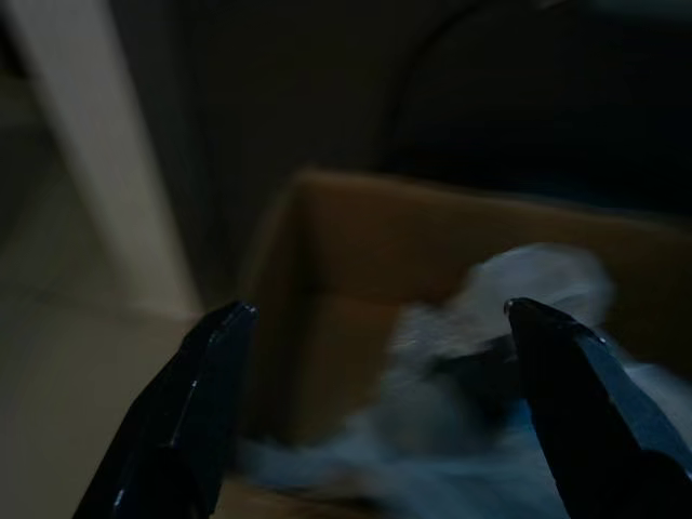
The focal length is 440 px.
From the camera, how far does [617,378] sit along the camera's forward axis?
0.237ft

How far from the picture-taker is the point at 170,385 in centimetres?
7.3

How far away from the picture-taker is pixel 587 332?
83mm

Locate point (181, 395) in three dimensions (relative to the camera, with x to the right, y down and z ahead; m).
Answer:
(-0.027, 0.023, 0.071)

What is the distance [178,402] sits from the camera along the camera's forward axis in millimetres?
70

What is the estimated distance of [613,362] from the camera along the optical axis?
0.076 meters

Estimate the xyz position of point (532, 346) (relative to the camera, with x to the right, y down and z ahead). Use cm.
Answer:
(4.0, 2.0, 9.5)

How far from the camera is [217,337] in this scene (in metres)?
0.085

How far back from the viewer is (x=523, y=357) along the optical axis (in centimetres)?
9.9

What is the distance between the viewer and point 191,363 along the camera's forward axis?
78 mm

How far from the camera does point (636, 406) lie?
0.068 m
